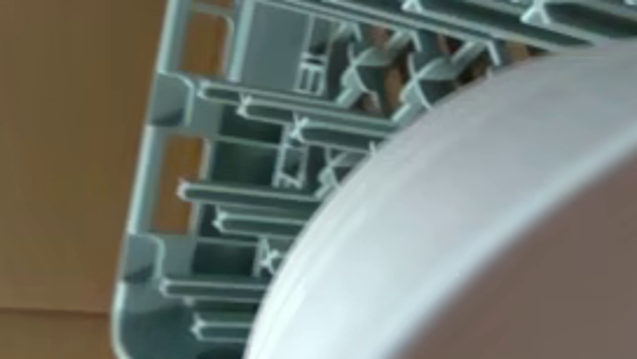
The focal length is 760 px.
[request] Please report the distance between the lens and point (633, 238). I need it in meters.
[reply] About 0.117 m
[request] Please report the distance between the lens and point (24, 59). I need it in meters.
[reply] About 0.540 m
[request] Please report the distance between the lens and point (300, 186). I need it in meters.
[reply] About 0.424 m
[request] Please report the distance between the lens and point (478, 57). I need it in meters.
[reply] About 0.343 m
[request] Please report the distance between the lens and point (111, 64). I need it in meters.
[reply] About 0.573 m
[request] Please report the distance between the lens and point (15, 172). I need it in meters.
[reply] About 0.553 m
